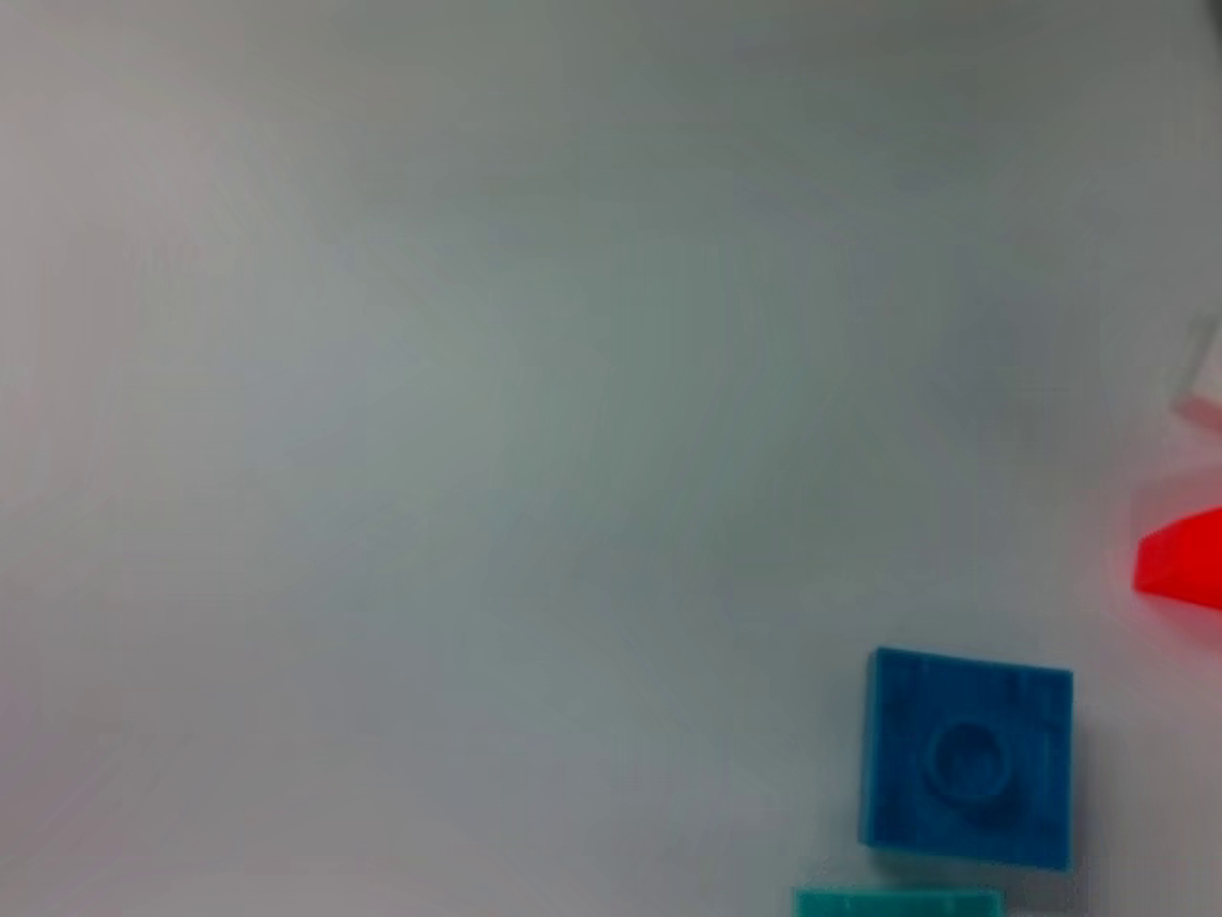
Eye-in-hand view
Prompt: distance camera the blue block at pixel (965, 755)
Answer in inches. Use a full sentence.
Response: From the viewpoint of this photo, the blue block at pixel (965, 755) is 7.7 inches away.

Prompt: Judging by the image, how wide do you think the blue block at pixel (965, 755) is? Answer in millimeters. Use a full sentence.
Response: Width-wise, the blue block at pixel (965, 755) comes in at 34 millimeters.

